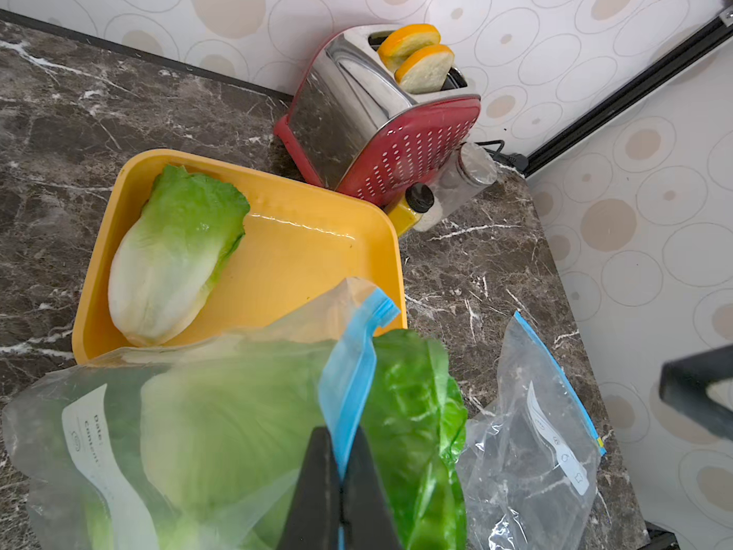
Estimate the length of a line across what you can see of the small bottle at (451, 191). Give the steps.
True size: about 6.2 cm
Edges: (436, 173), (462, 204)
Apparent size = sqrt((462 - 436)^2 + (204 - 173)^2) = 40 px
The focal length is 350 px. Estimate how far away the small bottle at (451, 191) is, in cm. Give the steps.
Distance = focal length * true size / apparent size = 350 * 6.2 / 40 = 54.2 cm
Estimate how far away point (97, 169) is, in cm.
43.3
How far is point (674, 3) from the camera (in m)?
0.583
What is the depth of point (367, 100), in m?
0.430
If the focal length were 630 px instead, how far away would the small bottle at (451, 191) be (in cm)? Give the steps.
Distance = focal length * true size / apparent size = 630 * 6.2 / 40 = 97.7 cm
